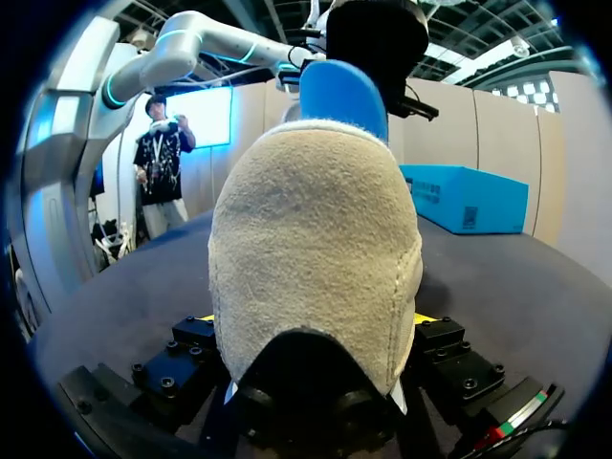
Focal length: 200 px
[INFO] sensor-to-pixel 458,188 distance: 33.1 cm
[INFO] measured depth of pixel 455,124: 138.0 cm
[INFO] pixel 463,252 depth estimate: 26.4 cm
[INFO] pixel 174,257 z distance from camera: 25.1 cm
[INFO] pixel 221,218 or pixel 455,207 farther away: pixel 455,207
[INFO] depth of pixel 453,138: 143.3 cm
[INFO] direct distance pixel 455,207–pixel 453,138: 170.6 cm
